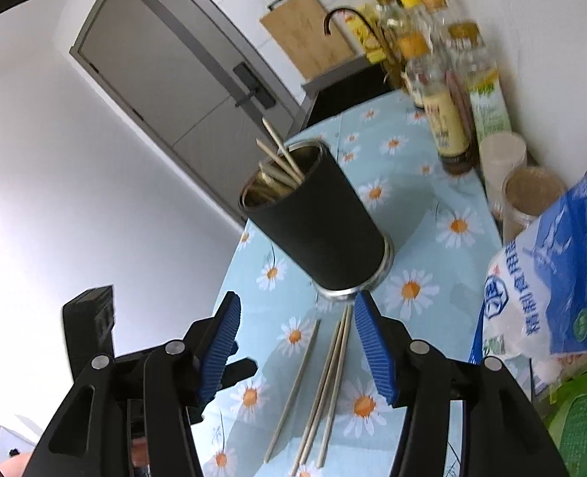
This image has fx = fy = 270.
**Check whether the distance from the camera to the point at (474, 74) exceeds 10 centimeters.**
yes

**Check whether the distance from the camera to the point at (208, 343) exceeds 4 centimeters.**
yes

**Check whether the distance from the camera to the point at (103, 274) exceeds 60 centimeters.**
yes

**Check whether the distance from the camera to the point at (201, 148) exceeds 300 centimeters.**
no

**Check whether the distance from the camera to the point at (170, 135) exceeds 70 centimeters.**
yes

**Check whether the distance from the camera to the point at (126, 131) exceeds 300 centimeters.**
no

